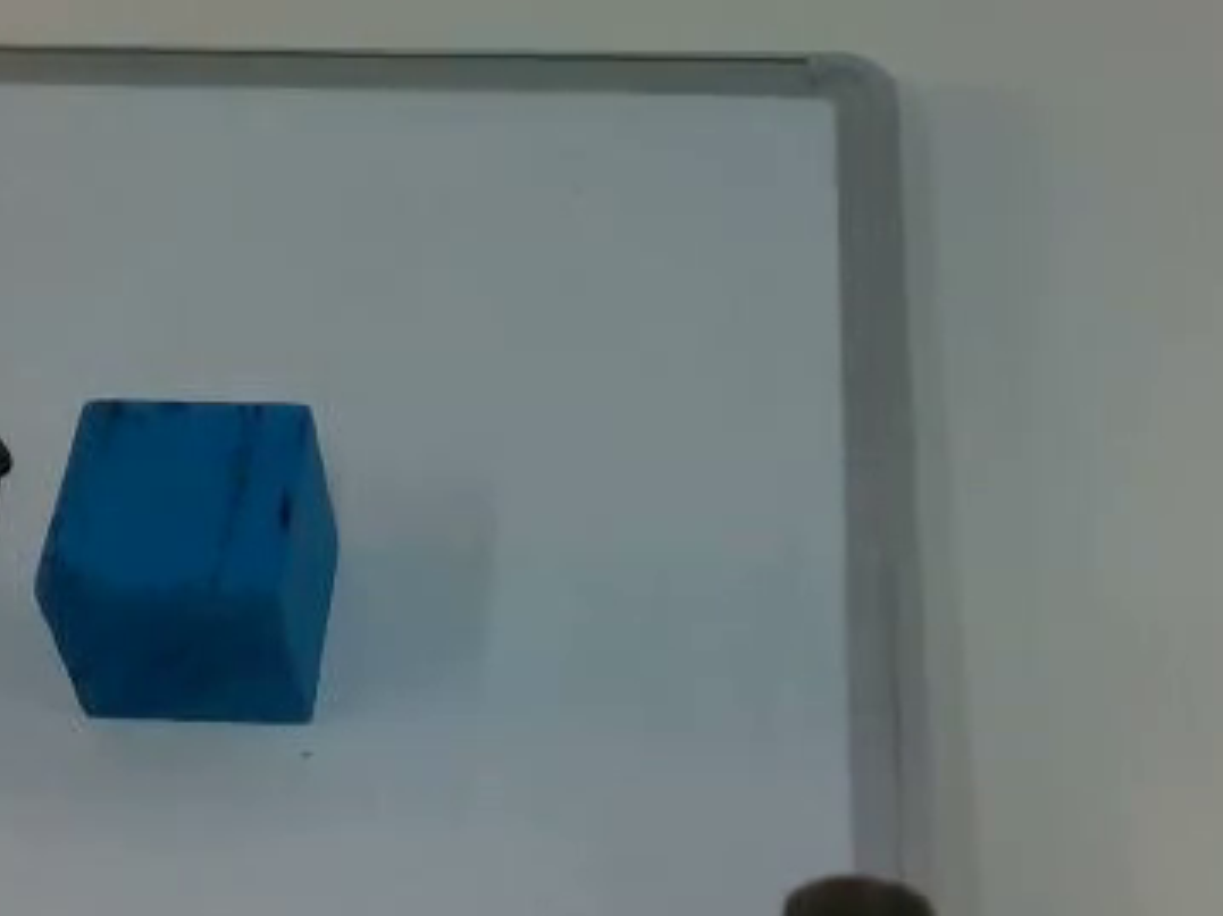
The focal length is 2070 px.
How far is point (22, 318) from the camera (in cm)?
53.0
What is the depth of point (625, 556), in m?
0.471
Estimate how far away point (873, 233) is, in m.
0.536
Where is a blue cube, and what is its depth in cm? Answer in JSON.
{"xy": [192, 549], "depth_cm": 41.4}
